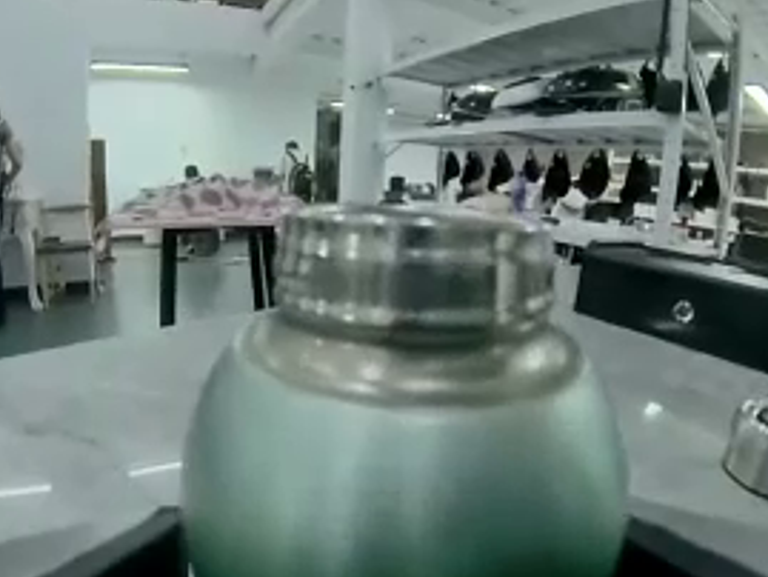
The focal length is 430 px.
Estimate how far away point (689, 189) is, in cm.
168.7
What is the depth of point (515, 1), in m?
3.535
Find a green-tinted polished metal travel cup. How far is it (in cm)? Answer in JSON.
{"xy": [409, 481], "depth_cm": 6.5}
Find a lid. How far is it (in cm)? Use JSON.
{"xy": [366, 272], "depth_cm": 7.1}
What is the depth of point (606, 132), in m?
1.482
